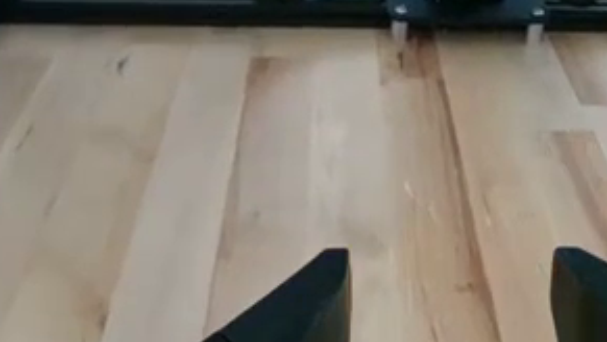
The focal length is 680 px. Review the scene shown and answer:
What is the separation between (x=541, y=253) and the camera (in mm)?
349

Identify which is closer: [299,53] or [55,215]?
[55,215]

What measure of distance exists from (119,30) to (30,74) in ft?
0.25

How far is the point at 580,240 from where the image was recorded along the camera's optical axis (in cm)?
35.4

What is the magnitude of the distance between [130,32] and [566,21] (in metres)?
0.34

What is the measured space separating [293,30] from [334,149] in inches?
5.84

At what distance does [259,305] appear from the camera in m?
0.08

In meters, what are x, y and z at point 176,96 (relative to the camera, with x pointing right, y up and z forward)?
(-0.083, 0.049, 0.465)

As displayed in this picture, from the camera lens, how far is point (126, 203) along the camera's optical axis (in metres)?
0.39

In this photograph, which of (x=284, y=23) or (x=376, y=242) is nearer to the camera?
(x=376, y=242)

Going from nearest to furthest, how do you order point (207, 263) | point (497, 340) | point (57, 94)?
point (497, 340), point (207, 263), point (57, 94)

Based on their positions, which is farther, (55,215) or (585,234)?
(55,215)

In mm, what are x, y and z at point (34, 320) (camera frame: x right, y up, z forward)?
(-123, -69, 333)

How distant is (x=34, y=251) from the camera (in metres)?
0.37

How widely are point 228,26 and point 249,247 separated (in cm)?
23.0

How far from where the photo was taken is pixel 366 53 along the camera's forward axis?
50.2 centimetres

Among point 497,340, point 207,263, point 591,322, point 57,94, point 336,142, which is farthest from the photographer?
point 57,94

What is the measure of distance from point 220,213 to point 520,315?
168 mm

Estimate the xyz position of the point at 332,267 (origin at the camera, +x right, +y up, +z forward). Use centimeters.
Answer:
(0.4, -1.4, 9.8)

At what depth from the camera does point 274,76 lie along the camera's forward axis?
1.582 feet

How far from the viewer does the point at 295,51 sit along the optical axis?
50.6cm

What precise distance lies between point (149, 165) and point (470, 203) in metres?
0.19

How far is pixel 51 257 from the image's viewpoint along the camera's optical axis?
1.188 feet
